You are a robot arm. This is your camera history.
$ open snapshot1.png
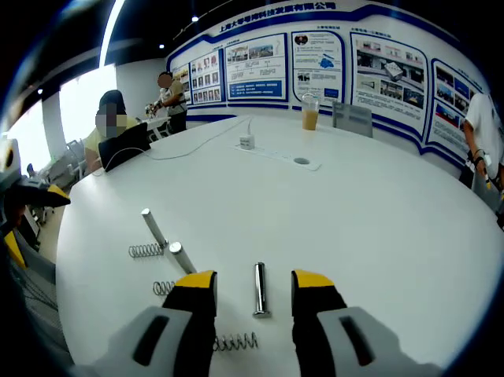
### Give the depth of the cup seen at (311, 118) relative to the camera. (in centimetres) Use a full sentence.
Judging by eye, the cup seen at (311, 118) is 66.3 cm from the camera.

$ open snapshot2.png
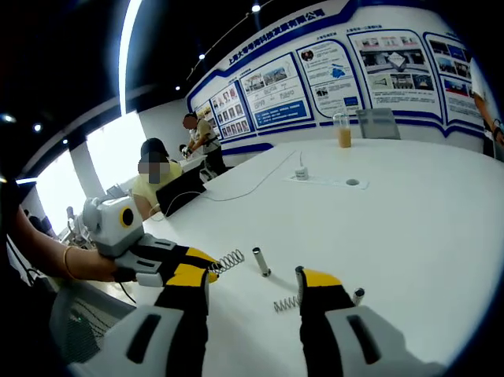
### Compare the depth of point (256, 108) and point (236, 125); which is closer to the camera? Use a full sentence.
Measured from the camera, the closer of point (256, 108) and point (236, 125) is point (256, 108).

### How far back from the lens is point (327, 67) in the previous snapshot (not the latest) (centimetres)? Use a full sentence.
The camera is separated from point (327, 67) in the previous snapshot (not the latest) by 138.7 cm.

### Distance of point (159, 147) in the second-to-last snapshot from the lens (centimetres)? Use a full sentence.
Point (159, 147) in the second-to-last snapshot is at a depth of 58.2 cm.

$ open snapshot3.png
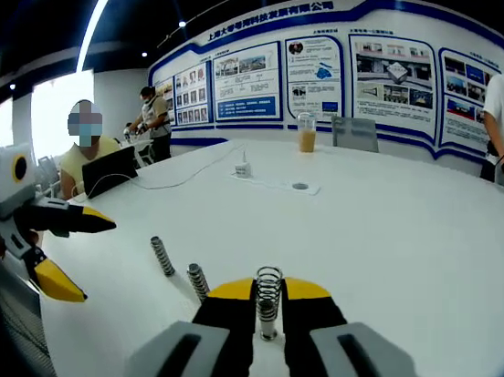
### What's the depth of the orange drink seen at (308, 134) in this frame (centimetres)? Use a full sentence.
The orange drink seen at (308, 134) has a depth from the camera of 76.8 cm.

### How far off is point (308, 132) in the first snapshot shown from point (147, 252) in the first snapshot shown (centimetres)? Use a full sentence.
The direct distance between point (147, 252) in the first snapshot shown and point (308, 132) in the first snapshot shown works out to 69.6 cm.

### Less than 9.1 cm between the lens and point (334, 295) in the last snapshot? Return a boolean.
False

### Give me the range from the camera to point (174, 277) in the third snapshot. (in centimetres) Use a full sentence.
The depth of point (174, 277) in the third snapshot is 21.5 cm.

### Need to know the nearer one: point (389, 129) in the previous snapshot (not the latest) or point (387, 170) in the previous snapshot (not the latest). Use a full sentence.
Comparing point (389, 129) in the previous snapshot (not the latest) and point (387, 170) in the previous snapshot (not the latest), the smaller distance from the camera belongs to point (387, 170) in the previous snapshot (not the latest).

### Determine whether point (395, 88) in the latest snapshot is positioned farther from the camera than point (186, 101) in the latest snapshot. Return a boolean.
False

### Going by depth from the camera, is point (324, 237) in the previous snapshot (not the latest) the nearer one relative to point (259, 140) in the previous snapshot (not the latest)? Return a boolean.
True

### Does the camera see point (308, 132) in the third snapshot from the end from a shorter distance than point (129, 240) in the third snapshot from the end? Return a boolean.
False

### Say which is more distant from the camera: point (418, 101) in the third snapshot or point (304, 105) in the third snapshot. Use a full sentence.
Out of point (418, 101) in the third snapshot and point (304, 105) in the third snapshot, the one further from the camera is point (304, 105) in the third snapshot.

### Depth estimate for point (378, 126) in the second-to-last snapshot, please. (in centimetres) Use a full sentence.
Seen from the camera, point (378, 126) in the second-to-last snapshot lies at a depth of 117.9 cm.

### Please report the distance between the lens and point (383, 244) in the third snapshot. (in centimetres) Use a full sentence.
Point (383, 244) in the third snapshot is at a depth of 23.3 cm.

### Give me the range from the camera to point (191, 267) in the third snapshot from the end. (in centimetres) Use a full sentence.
Point (191, 267) in the third snapshot from the end appears at a camera distance of 13.9 cm.

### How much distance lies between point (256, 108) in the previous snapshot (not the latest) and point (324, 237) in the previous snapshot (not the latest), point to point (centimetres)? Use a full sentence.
The straight-line distance between point (256, 108) in the previous snapshot (not the latest) and point (324, 237) in the previous snapshot (not the latest) is 286.6 cm.

